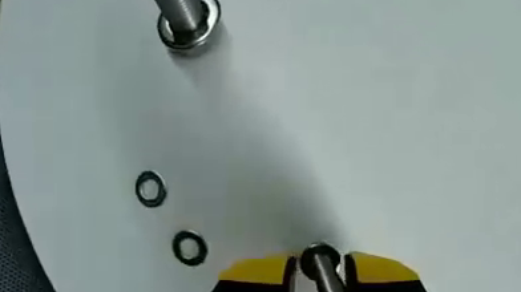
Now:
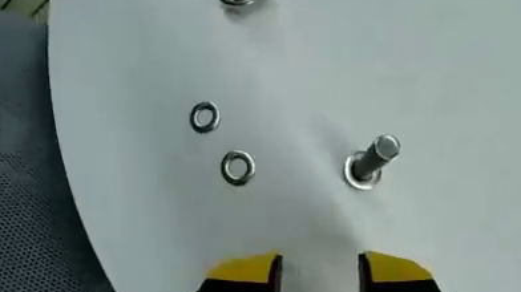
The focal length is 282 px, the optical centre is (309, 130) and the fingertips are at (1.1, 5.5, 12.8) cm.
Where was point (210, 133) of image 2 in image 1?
[158, 207]
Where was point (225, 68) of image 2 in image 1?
[170, 129]
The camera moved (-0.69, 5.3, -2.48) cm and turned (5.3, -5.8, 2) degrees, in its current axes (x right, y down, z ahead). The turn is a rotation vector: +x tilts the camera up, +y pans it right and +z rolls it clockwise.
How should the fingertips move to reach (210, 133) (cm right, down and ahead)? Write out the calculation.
In image 1: (158, 207)
Lens distortion: too large to triangulate
Estimated depth ~ 15.5 cm
Right of the camera ~ -5.7 cm
Down from the camera ~ 0.1 cm
Offset = (right, down, depth) - fingertips = (-5.7, 0.1, 15.5) - (1.1, 5.5, 12.8) = (-6.8, -5.4, 2.7) cm
If I closed now, would that point be between the fingertips? no
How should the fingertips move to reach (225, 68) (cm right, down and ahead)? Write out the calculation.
In image 1: (170, 129)
Lens distortion: noticeable, but triangulation still works here
Without the rotation = (170, 129) rotated by (-5.3, 5.8, -2) degrees = (204, 159)
Parallax in y = 159 - 68 = 91 px
Pixels from centre = 159 - 130 = 29 px
Depth = (focal length * move down - pixels from centre * move ahead) / parallax = (282 * 5.3 - 29 * (-2.48)) / 91 = (1494.6 - (-71.92)) / 91 = 1566.52 / 91 = 17.2 cm
Right of the camera ~ -5.4 cm
Down from the camera ~ -4.0 cm
Offset = (right, down, depth) - fingertips = (-5.4, -4.0, 17.2) - (1.1, 5.5, 12.8) = (-6.5, -9.5, 4.4) cm
If I closed now, would that point be between the fingertips? no
